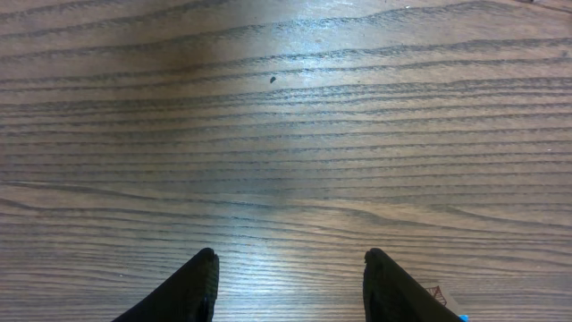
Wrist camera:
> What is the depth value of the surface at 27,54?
5.1 inches
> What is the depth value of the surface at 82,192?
6.1 inches
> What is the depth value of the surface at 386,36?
5.9 inches
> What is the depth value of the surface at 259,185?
6.6 inches
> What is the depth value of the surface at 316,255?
7.4 inches
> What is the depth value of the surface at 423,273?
8.2 inches
